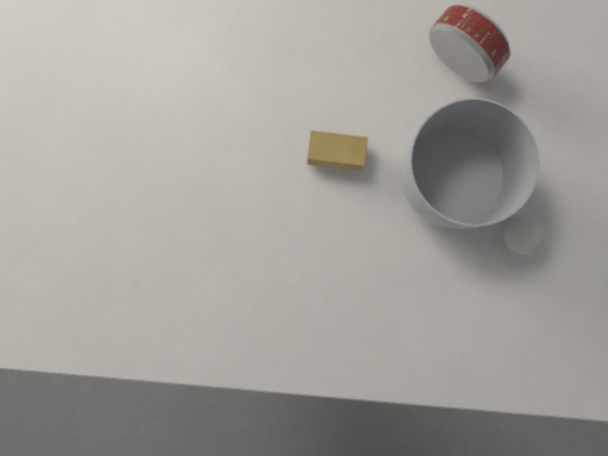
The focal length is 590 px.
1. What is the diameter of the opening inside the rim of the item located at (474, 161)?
About 121 mm.
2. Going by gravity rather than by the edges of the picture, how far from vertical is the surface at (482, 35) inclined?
About 82°.
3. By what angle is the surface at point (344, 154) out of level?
About 0°.
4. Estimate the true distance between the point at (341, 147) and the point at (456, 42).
About 158 mm.
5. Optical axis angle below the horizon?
About 86°.
